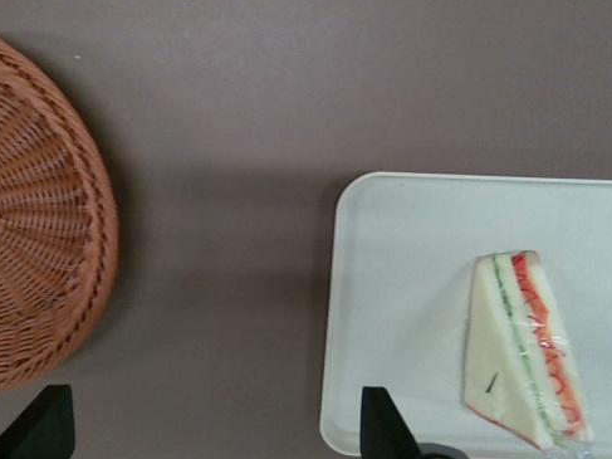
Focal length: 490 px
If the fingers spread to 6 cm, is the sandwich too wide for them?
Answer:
Yes
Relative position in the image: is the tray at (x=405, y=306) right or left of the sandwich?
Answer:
left
